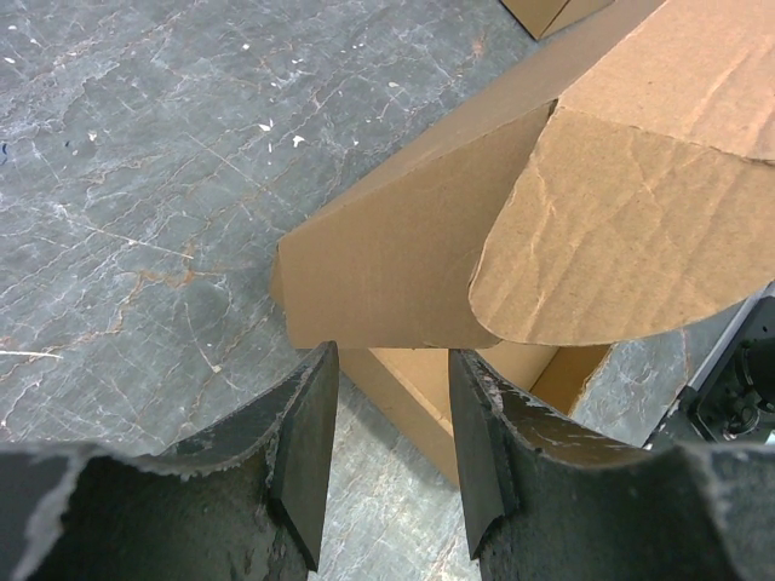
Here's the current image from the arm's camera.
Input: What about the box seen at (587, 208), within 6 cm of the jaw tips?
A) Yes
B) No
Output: B
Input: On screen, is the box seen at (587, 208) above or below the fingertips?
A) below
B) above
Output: B
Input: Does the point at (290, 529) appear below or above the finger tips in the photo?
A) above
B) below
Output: B
